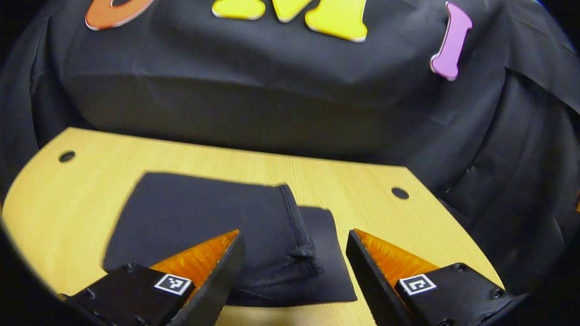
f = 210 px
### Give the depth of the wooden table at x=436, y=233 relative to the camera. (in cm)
34.4 cm

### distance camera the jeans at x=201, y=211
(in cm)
28.7 cm

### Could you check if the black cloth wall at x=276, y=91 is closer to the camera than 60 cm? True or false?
true

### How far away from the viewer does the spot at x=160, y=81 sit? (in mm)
362 mm

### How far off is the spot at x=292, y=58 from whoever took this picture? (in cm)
37.6 cm

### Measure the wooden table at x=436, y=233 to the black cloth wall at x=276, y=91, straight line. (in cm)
50.5 cm

